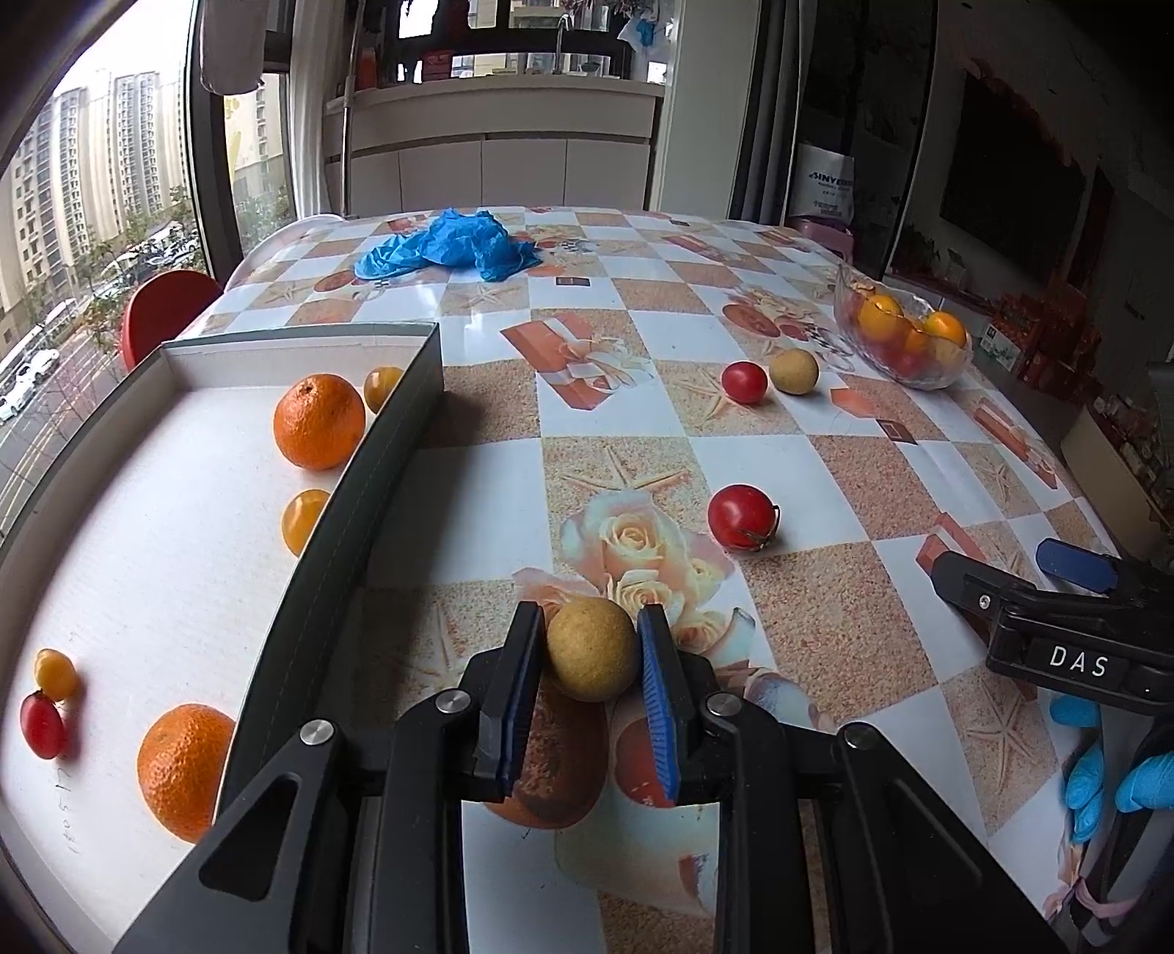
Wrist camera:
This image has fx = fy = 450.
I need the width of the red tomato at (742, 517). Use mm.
25 mm
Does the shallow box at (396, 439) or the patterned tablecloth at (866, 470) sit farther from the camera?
the patterned tablecloth
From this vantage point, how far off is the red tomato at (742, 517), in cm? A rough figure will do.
14 cm
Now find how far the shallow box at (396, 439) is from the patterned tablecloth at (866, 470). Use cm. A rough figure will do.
21 cm
